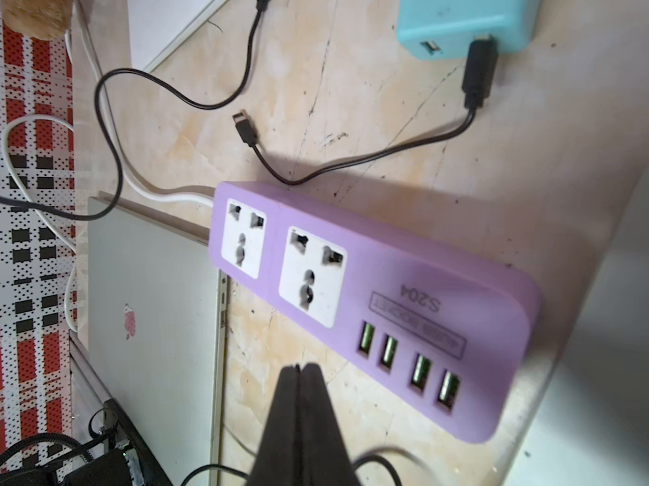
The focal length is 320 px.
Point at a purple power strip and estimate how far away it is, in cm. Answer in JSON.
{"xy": [412, 291], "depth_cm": 10.9}
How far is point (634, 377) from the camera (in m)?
0.087
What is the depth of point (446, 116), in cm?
12.8
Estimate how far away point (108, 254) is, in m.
0.379
